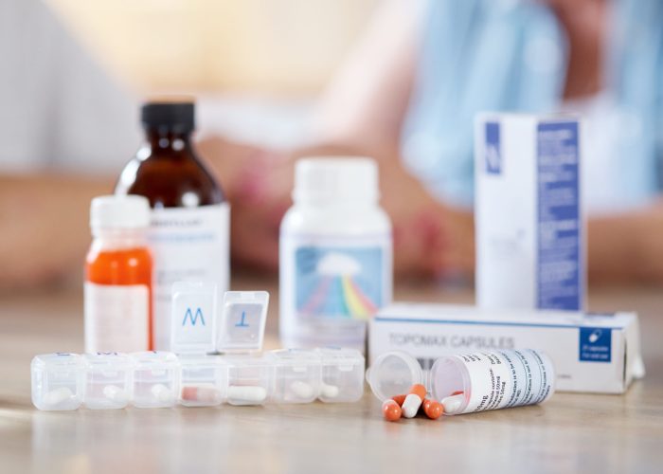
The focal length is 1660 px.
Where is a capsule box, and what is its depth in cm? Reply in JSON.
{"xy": [545, 332], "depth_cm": 82.1}
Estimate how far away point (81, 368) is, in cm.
76.9
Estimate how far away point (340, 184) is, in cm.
90.0
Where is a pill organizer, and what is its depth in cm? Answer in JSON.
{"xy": [196, 379], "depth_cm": 78.2}
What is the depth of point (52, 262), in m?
1.171
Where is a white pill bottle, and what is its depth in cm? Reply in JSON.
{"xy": [334, 254], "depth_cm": 88.9}
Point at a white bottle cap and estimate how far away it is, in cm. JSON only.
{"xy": [336, 179], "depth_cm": 90.0}
